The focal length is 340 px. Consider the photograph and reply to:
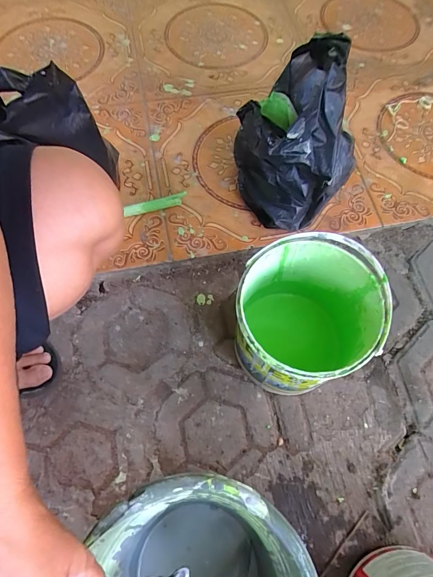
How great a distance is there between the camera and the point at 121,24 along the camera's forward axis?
33.36 inches

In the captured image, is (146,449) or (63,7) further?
(63,7)

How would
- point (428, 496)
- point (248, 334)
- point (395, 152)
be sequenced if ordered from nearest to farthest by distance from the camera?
point (248, 334) < point (428, 496) < point (395, 152)

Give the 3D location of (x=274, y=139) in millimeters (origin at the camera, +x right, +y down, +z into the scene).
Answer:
(87, -221, 520)

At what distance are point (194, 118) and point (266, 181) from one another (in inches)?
10.19

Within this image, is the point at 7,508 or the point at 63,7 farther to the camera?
the point at 63,7

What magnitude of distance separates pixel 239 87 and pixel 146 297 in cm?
51.0

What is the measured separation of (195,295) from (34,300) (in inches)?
13.20

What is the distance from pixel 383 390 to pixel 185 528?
0.366 meters

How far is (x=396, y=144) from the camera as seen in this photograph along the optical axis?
72.2 cm

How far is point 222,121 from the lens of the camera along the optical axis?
73.5 centimetres

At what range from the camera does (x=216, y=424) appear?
1.729 feet

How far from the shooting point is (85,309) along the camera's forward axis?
601 millimetres

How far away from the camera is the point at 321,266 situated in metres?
0.484

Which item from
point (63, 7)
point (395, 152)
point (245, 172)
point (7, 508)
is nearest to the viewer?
point (7, 508)

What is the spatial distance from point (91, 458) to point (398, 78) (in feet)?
3.271

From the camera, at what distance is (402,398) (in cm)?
54.2

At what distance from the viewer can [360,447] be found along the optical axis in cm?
51.3

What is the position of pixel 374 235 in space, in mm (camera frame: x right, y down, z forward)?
(300, -100, 655)

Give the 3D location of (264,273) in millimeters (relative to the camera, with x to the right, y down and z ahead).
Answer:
(68, -21, 485)

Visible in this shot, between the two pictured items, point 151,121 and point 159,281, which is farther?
point 151,121

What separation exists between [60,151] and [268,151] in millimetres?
316

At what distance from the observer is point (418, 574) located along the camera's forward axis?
0.372m
